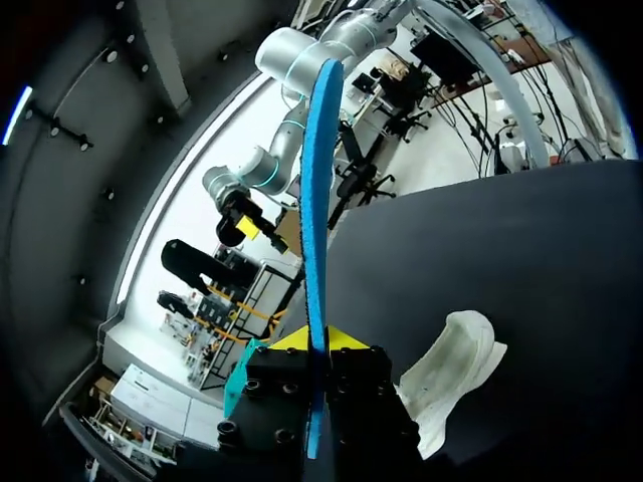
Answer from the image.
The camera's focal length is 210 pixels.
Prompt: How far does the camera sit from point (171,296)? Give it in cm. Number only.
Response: 213.5

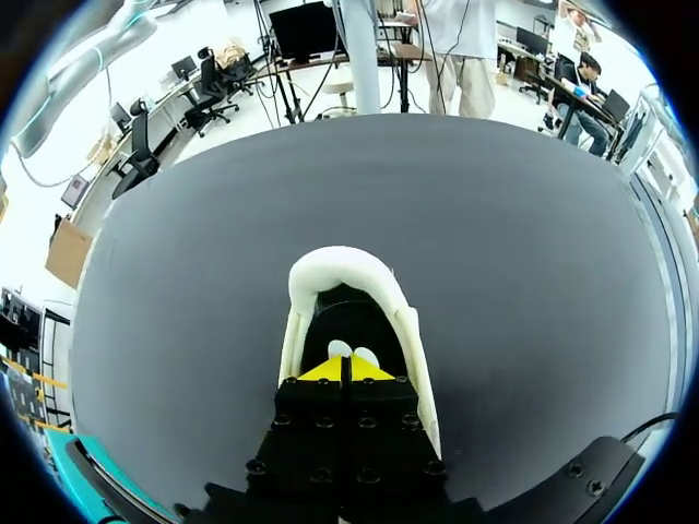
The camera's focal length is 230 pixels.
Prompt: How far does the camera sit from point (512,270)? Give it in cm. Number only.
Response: 19.2

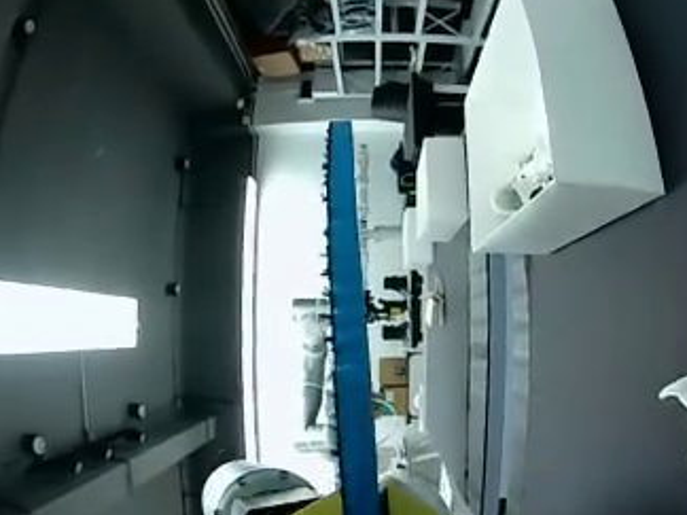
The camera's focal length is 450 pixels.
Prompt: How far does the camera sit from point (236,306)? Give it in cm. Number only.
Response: 489.4

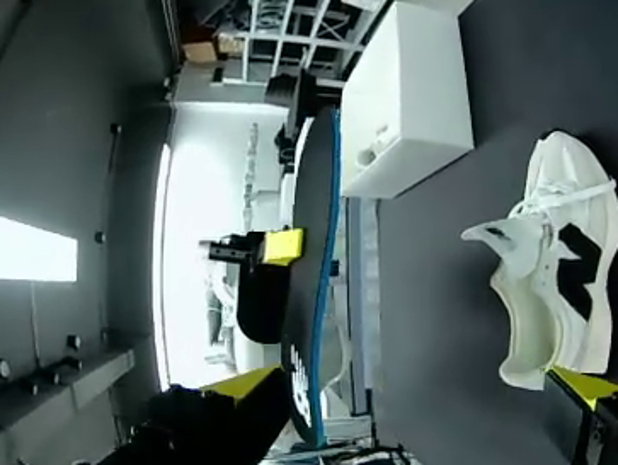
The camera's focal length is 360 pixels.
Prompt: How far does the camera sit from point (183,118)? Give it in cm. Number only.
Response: 490.4

